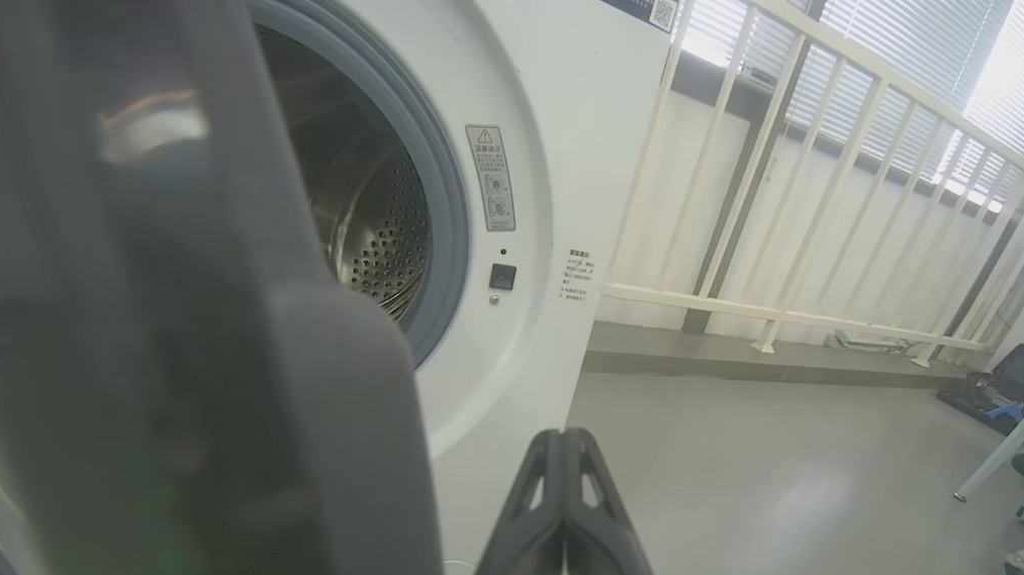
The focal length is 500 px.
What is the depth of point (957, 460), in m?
1.400
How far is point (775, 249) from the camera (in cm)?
148.5
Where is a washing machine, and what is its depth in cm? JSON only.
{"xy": [468, 104], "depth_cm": 35.0}
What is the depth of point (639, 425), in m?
1.170
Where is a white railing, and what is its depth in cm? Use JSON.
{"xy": [922, 256], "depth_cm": 166.7}
